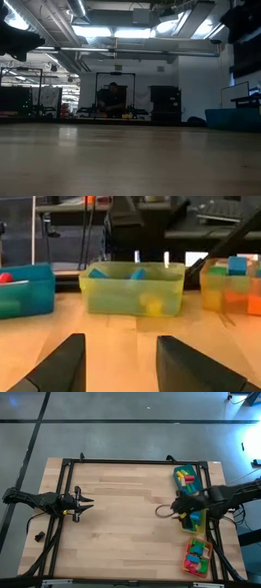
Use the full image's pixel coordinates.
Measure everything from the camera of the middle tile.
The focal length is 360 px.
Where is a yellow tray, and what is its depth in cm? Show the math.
Pixel: (133, 291)
Opposite edges: (79, 285), (183, 291)
Span in the image = √((183 − 79)² + (291 − 285)²) = 104 px
Real span ≈ 18.0 cm
Distance from the camera = focal length × real span / span in the image = 360 × 18.0 / 104 = 62.3 cm
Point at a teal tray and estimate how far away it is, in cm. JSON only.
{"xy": [3, 295], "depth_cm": 63.8}
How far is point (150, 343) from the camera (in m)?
0.53
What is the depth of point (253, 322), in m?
0.58
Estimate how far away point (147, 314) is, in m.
0.63
